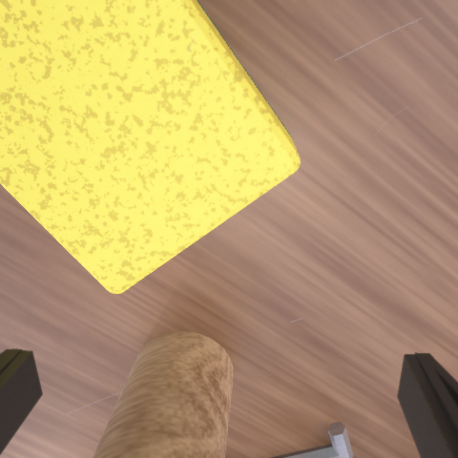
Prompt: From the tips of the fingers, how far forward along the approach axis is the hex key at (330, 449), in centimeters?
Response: 7.3

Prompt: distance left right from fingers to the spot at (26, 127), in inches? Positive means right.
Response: -2.0

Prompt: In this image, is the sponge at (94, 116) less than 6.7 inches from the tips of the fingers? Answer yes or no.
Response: Yes.

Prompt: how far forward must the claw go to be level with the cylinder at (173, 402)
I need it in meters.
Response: 0.036

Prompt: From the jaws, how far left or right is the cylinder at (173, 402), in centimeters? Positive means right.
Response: -2.2

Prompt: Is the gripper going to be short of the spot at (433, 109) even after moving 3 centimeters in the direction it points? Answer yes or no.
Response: Yes.

